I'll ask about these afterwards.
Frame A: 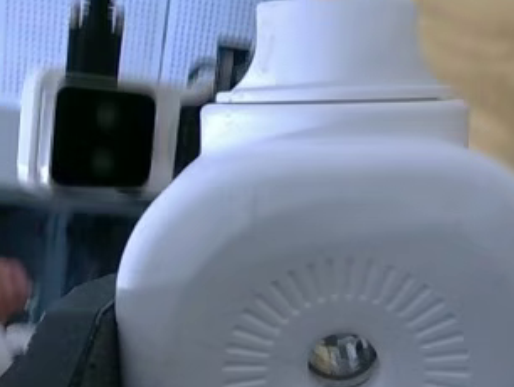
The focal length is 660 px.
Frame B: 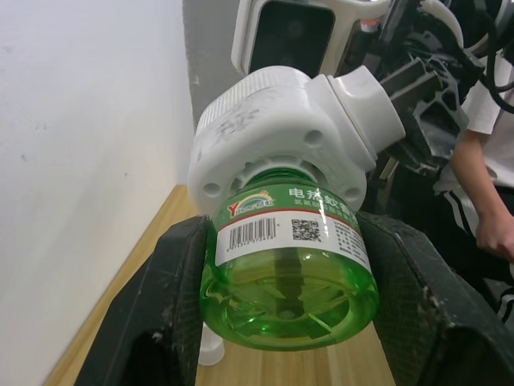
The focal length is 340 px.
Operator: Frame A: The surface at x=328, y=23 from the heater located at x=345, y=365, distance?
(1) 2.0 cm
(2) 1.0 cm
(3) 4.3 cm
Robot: (3)
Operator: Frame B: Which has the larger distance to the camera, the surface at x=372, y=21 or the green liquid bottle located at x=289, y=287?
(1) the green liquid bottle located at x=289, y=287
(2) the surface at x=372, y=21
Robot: (2)
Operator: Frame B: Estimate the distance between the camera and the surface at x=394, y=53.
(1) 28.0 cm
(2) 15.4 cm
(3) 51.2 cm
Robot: (2)
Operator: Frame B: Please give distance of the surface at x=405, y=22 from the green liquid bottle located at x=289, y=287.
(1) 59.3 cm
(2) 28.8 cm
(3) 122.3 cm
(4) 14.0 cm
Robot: (4)
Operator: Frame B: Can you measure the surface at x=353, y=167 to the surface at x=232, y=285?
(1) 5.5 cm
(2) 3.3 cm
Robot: (1)
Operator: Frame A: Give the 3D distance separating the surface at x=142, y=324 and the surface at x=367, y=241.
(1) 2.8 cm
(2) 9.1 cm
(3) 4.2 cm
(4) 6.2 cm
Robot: (1)
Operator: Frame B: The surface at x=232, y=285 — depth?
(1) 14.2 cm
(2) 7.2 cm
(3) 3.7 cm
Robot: (2)
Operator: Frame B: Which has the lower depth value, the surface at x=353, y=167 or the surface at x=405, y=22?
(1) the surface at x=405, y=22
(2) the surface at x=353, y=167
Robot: (2)
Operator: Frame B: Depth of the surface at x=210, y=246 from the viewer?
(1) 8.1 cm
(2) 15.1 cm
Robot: (1)
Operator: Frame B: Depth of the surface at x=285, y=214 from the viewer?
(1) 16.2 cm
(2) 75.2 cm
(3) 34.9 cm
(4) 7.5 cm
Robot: (4)
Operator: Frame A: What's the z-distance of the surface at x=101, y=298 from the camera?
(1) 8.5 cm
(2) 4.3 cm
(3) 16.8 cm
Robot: (1)
